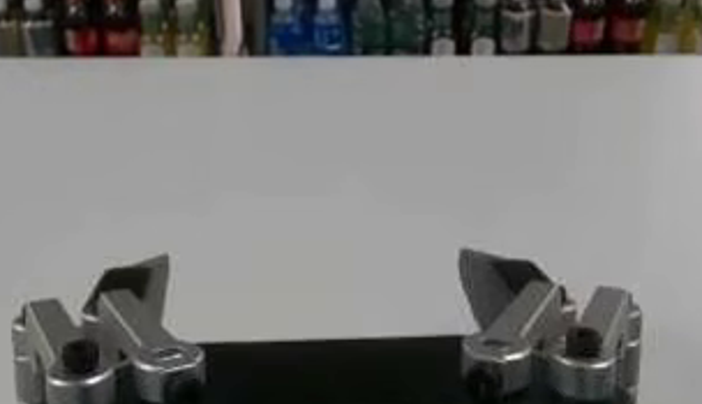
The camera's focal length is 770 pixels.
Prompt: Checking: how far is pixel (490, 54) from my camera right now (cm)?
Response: 145.5 centimeters.

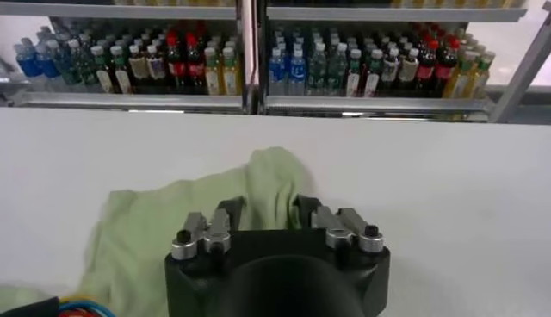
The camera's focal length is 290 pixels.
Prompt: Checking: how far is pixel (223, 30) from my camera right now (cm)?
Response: 99.4 centimeters.

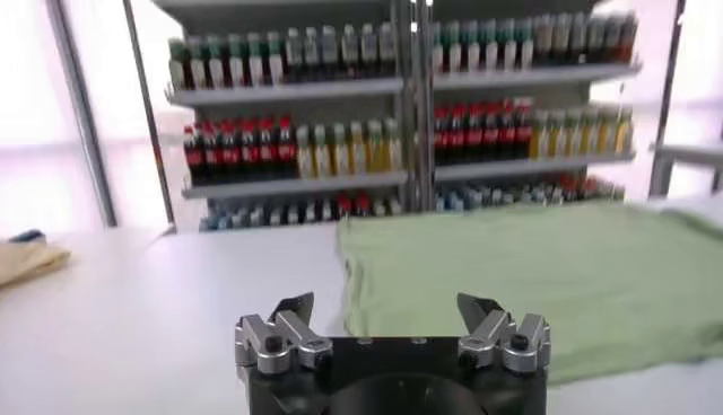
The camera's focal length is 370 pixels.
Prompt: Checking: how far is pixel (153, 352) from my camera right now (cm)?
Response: 32.6 centimeters.

